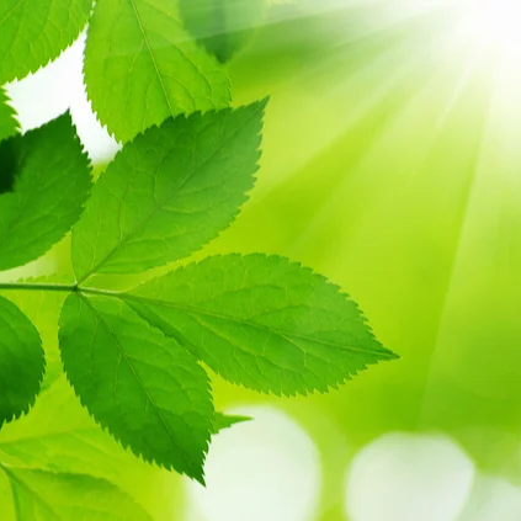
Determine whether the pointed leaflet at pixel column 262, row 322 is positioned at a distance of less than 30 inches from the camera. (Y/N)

Y

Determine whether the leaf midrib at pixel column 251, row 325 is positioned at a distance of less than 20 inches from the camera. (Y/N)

Y

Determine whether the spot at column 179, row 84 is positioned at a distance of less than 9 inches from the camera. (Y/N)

N

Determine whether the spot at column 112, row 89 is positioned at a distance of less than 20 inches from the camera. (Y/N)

Y

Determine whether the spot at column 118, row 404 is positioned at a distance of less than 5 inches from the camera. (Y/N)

N

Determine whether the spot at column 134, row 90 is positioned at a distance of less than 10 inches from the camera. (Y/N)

N

